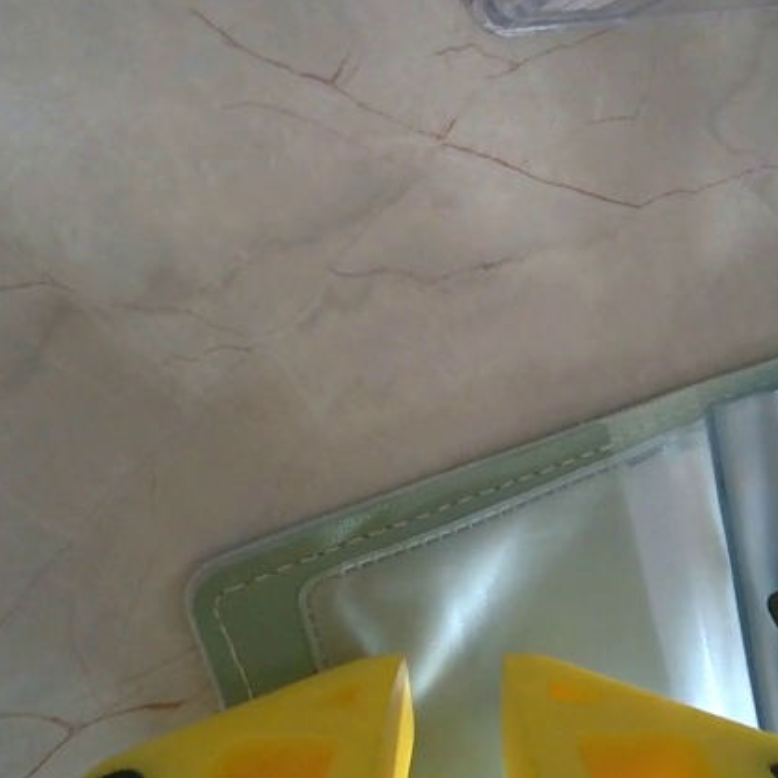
How far ahead, along the approach direction, is the wallet located at <625, 545> from the gripper fingers? Use centimetres. Tell me briefly.

Roughly 2.1 centimeters ahead of the tips.

The wallet located at <625, 545>, relative to the gripper: left side or right side? Tell me briefly.

From what I can see, right.

